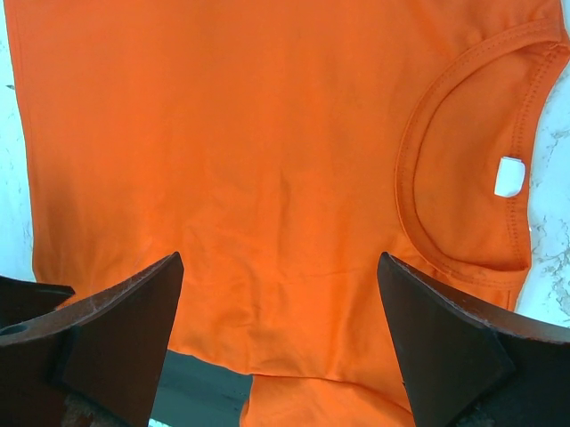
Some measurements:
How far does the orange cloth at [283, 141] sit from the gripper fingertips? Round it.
That's about 18 cm.
